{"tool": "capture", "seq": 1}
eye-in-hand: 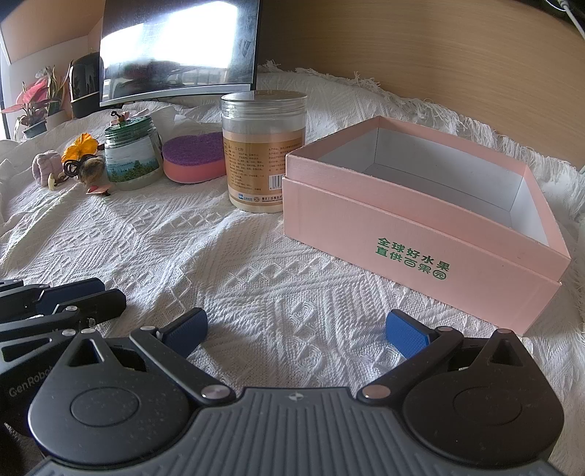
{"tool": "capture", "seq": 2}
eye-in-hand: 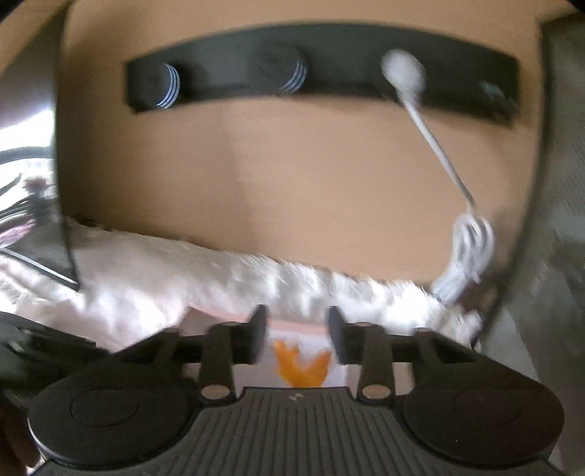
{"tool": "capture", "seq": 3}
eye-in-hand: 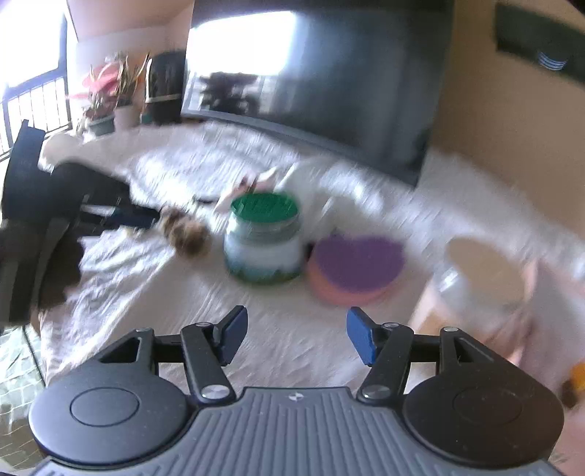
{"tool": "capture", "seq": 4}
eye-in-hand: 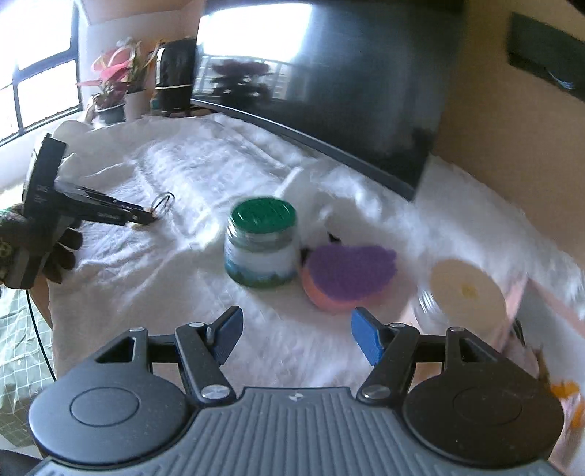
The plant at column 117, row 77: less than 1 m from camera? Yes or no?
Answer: yes
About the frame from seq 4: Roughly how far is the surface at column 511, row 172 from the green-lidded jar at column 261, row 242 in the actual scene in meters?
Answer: about 0.367 m
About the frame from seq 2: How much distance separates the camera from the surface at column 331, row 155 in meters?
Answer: about 0.296 m
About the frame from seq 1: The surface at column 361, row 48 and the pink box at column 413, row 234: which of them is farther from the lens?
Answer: the surface at column 361, row 48
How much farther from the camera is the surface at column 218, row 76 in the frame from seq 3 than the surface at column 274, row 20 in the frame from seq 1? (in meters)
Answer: 0.148 m
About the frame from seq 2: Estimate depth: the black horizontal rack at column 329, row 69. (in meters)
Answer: about 0.231 m
